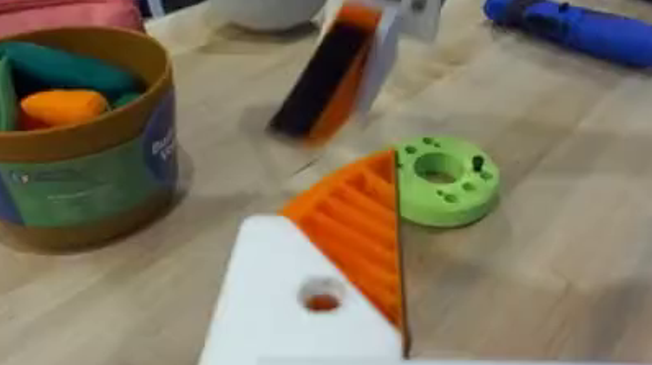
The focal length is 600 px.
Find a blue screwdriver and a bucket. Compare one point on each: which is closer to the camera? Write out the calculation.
Blue screwdriver: pixel (624, 40), depth ≈ 60.1 cm
Bucket: pixel (71, 184), depth ≈ 34.7 cm
Depths: 34.7 < 60.1
Closer: bucket
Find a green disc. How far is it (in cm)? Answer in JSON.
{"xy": [446, 171], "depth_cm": 45.5}
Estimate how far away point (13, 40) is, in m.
0.405
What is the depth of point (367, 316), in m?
0.126
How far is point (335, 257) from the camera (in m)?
0.147
